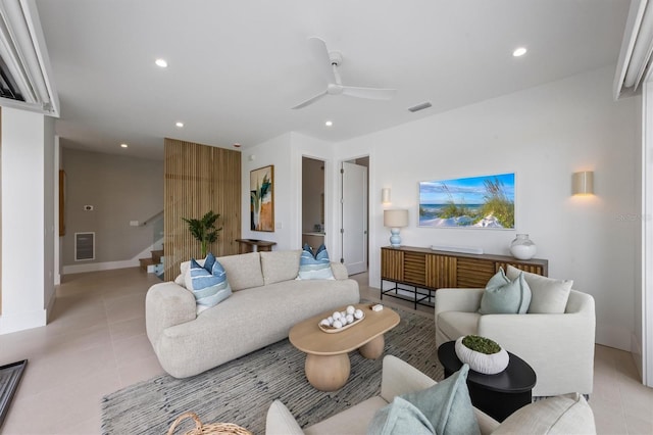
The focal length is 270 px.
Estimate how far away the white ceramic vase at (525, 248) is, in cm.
301.8
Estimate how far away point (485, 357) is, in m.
1.548
